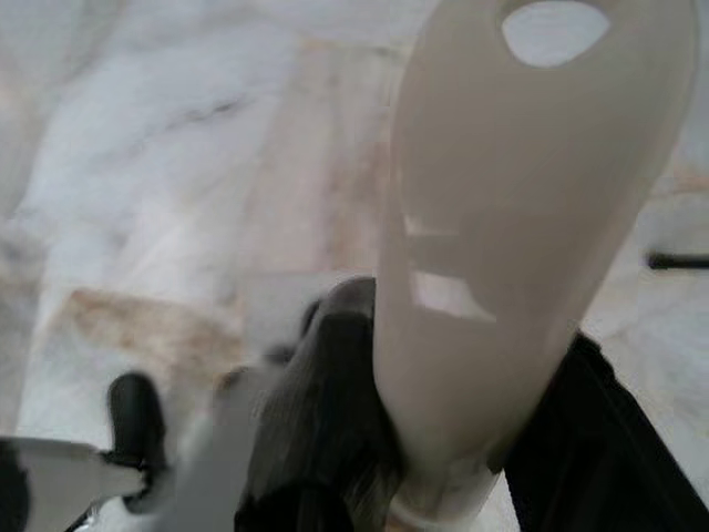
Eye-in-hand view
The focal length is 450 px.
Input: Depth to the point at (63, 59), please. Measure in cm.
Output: Depth: 66.2 centimetres.
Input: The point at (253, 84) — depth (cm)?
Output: 65.7 centimetres or so.
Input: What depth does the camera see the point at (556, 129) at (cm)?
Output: The depth is 6.2 centimetres.
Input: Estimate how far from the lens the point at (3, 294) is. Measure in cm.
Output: Approximately 66.7 centimetres.
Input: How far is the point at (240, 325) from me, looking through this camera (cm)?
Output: Close to 66.3 centimetres.
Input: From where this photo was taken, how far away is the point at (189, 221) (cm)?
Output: Roughly 66.2 centimetres from the viewpoint.
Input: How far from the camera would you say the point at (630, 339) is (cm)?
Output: Roughly 68.7 centimetres.
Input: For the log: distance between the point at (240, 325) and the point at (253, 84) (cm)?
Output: roughly 35.3 centimetres
